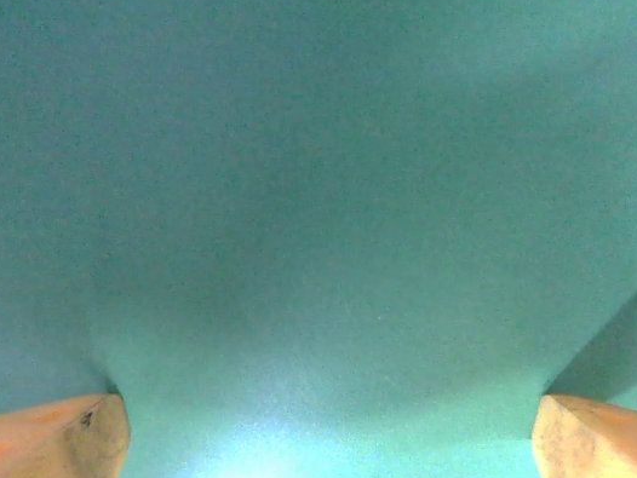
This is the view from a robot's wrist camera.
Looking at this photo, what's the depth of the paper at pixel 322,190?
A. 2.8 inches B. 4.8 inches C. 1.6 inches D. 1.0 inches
A
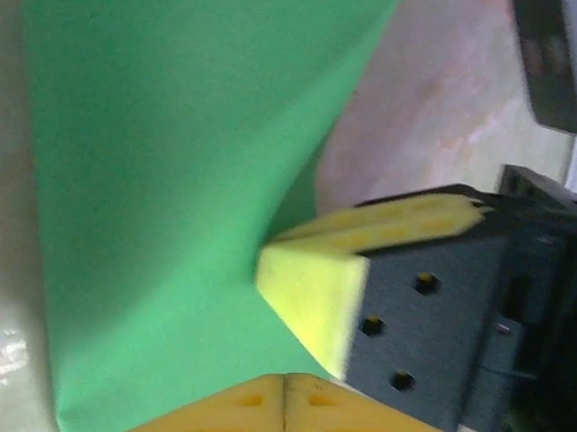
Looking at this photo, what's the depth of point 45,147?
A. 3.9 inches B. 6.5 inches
A
